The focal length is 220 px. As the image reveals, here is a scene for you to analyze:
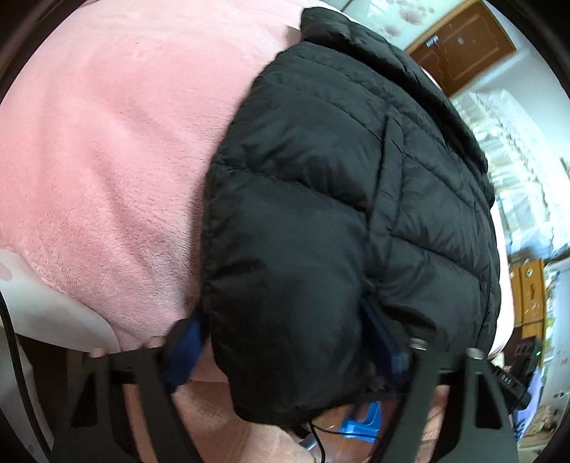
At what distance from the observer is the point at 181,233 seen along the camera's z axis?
102mm

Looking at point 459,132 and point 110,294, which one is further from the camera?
point 459,132

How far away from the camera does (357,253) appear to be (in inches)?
3.89

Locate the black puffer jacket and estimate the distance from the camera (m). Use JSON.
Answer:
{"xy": [338, 199], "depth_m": 0.108}

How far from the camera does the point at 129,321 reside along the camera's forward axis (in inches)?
3.41

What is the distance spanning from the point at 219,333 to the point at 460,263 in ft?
0.571

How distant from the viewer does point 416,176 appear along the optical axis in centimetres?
14.2

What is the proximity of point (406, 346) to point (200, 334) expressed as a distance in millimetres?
82

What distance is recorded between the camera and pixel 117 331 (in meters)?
0.084

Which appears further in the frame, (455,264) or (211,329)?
(455,264)

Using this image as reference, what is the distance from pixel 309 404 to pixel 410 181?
15.2 cm

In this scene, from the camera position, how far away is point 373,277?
0.364ft

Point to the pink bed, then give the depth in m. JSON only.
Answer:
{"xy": [107, 142], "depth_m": 0.087}

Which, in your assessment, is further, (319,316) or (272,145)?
(272,145)

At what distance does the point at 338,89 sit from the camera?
13.6 cm

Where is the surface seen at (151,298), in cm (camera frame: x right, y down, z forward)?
(-6.6, 2.8, 9.2)

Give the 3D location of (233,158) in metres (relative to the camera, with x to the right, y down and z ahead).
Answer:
(-0.024, -0.040, 0.098)

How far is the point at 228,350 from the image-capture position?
0.260 feet

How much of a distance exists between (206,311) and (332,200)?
0.078 meters
